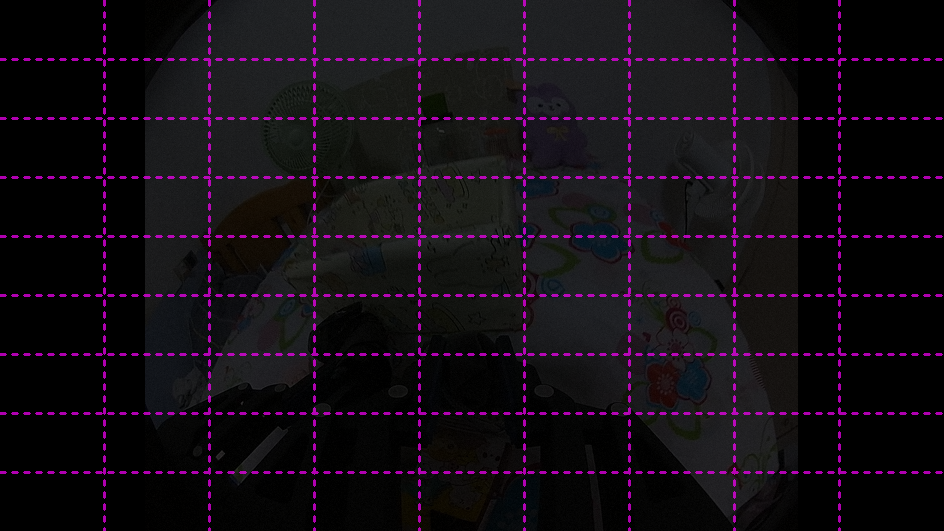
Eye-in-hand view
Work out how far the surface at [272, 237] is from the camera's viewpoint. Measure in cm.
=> Approx. 73.5 centimetres
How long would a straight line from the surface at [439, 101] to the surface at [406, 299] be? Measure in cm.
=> Approx. 41.6 centimetres
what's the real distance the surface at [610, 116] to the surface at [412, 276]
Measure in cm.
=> Approx. 66.0 centimetres
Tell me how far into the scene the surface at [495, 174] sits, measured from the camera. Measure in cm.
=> Approx. 25.7 centimetres
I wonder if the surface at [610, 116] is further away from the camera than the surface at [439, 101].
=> Yep
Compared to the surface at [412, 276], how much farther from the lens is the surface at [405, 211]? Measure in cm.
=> Approx. 12.7 centimetres
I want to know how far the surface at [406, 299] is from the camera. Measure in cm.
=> Approx. 18.5 centimetres
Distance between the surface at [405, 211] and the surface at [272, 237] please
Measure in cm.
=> Approx. 81.5 centimetres
